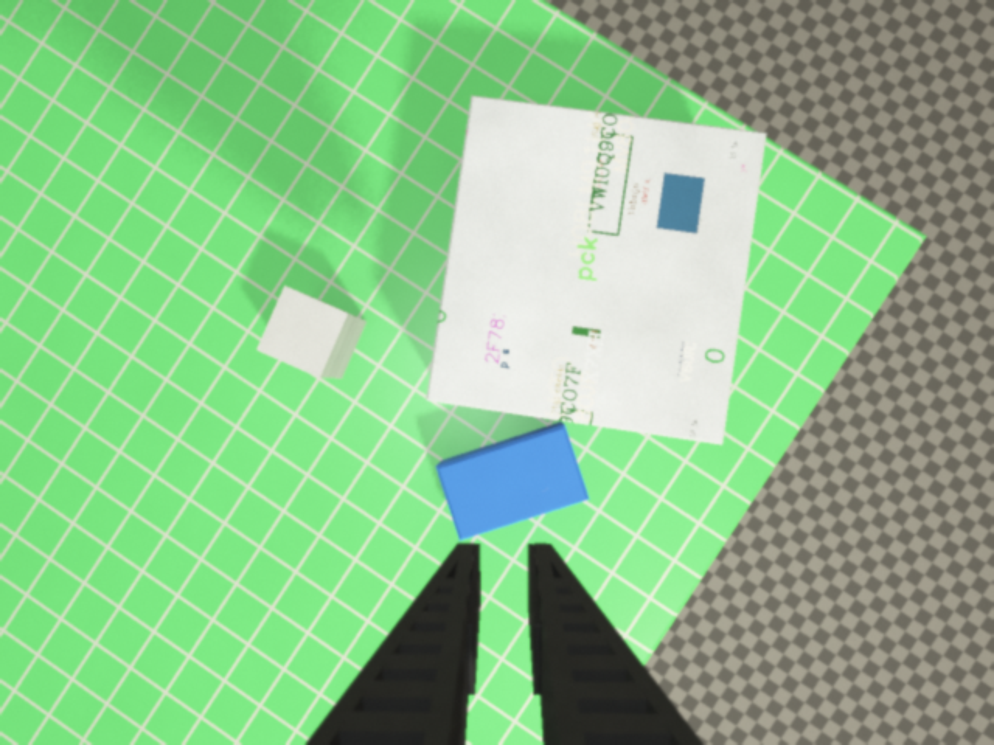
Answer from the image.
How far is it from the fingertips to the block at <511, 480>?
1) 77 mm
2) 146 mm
1) 77 mm
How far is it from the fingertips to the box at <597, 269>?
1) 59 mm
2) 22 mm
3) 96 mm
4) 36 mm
3) 96 mm
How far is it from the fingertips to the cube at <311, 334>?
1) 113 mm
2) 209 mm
1) 113 mm
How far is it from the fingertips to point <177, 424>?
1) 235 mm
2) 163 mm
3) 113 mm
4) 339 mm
2) 163 mm
